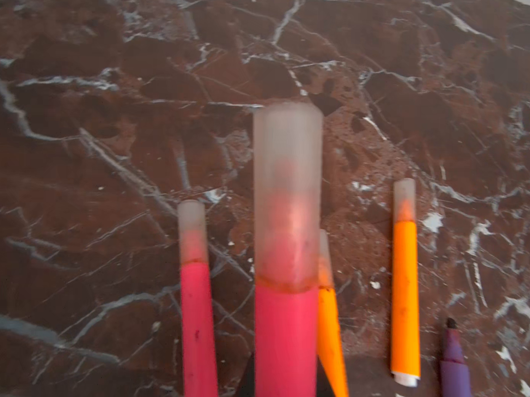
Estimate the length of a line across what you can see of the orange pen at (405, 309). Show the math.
Real size ≈ 13.3 cm
Edge pixels: (405, 178), (405, 385)
Apparent size = 385 - 178 = 207 px
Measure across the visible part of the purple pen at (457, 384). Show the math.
Real size ≈ 1.6 cm
Edge pixels: (442, 386), (469, 384)
Apparent size = √((469 - 442)² + (386 - 384)²) = 27 px
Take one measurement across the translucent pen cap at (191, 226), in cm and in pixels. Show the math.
Real size ≈ 3.5 cm
Edge pixels: (190, 200), (194, 261)
Apparent size = √((194 - 190)² + (261 - 200)²) = 61 px
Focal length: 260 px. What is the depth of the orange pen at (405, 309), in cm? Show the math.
Distance from the camera = focal length · real size / apparent size = 260 · 13.3 / 207 = 16.7 cm
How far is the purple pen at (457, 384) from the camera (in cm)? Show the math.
Distance from the camera = focal length · real size / apparent size = 260 · 1.6 / 27 = 15.4 cm
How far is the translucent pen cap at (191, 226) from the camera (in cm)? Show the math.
Distance from the camera = focal length · real size / apparent size = 260 · 3.5 / 61 = 14.9 cm
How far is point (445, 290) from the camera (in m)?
0.190
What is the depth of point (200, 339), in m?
0.127
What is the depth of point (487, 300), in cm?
19.7
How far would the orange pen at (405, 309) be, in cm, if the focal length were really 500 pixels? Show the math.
Distance from the camera = focal length · real size / apparent size = 500 · 13.3 / 207 = 32.1 cm
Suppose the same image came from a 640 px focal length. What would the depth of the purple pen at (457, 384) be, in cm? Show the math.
Distance from the camera = focal length · real size / apparent size = 640 · 1.6 / 27 = 37.9 cm
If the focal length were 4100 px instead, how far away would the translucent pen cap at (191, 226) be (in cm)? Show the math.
Distance from the camera = focal length · real size / apparent size = 4100 · 3.5 / 61 = 235.2 cm
